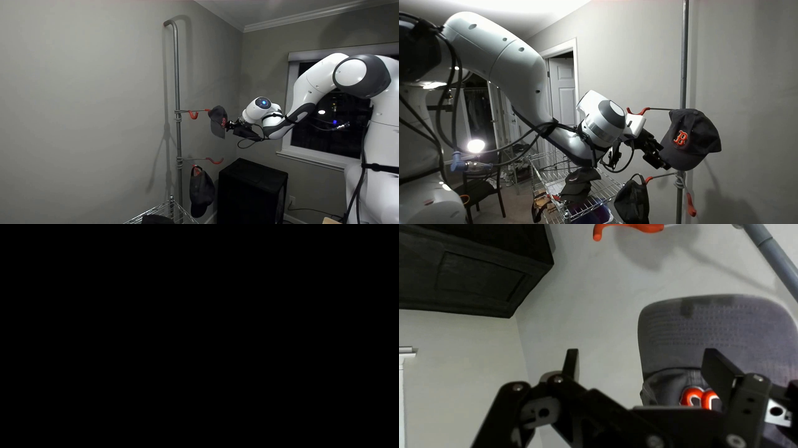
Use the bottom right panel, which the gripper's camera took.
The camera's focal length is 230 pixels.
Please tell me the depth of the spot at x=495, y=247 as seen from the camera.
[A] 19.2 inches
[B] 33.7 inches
B
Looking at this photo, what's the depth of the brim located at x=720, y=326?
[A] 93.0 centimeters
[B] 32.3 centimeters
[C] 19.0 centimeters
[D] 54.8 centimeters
C
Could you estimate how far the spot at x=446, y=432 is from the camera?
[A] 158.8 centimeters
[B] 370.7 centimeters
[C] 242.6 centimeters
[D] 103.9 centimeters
D
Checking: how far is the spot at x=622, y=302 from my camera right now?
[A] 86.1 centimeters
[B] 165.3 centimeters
A
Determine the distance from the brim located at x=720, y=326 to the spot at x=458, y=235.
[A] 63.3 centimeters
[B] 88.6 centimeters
B
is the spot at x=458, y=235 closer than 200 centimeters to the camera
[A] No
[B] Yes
B
